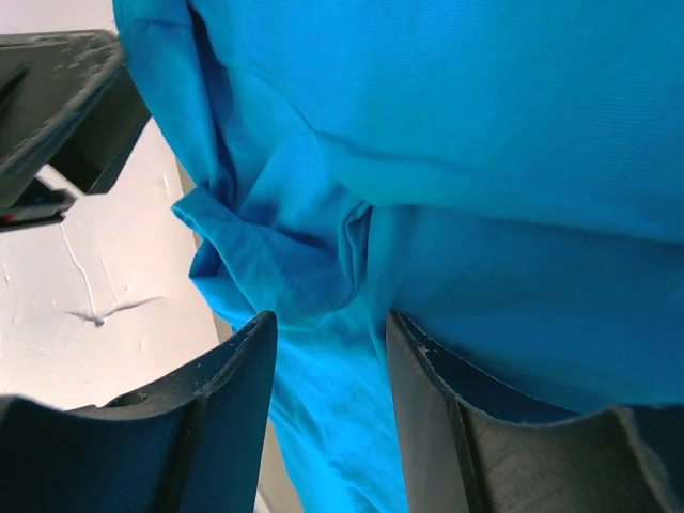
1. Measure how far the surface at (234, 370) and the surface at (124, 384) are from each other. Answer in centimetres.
About 50 cm.
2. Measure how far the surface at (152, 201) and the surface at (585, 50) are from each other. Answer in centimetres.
About 47 cm.
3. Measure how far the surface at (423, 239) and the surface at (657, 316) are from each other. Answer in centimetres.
About 6 cm.
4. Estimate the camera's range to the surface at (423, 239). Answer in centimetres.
Maybe 12 cm.
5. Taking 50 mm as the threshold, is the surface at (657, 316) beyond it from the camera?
Yes
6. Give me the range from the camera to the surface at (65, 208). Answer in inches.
Around 9 in.
